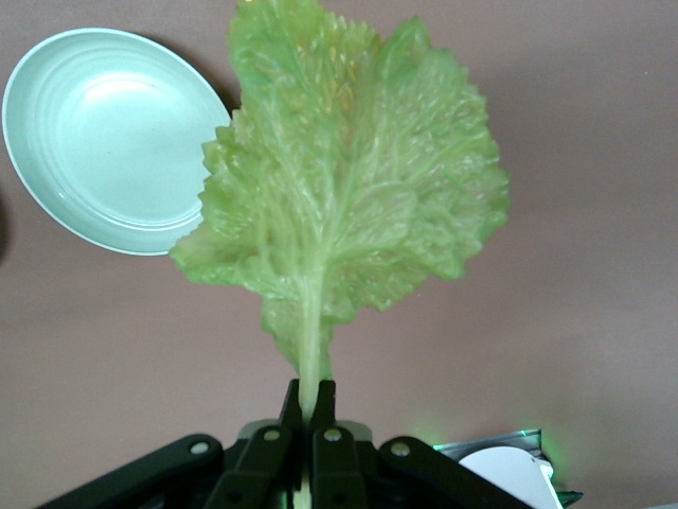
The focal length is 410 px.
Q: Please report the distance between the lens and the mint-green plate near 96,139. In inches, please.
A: 14.6 inches
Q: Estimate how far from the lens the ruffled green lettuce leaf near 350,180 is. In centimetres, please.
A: 12.6 centimetres
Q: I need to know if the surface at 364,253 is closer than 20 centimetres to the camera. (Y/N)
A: Y
